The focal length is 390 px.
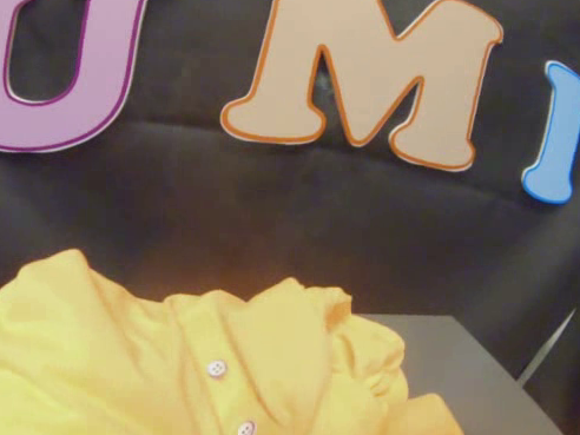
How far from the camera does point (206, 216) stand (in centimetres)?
43.7

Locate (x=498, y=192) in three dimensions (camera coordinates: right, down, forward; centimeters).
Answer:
(30.2, -5.9, 51.3)

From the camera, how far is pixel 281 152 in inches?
16.53

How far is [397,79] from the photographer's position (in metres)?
0.400

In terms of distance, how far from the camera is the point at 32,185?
394 millimetres

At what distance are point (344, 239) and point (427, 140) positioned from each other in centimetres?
17.7

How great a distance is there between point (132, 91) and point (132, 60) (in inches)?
1.58

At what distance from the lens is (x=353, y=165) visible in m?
0.442

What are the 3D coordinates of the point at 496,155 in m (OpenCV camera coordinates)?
(0.287, -0.118, 0.488)

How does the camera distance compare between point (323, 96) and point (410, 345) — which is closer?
point (410, 345)

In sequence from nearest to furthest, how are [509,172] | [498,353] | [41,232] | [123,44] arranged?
[123,44] < [41,232] < [509,172] < [498,353]

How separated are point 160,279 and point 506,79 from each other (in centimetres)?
56.4

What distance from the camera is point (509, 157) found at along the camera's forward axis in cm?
49.6

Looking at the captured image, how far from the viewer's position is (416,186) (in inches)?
18.60

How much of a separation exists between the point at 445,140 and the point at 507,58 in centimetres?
19.9

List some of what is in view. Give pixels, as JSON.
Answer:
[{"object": "yellow button-up shirt", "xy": [92, 423]}]

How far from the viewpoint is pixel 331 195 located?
452 millimetres

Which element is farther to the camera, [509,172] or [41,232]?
[509,172]
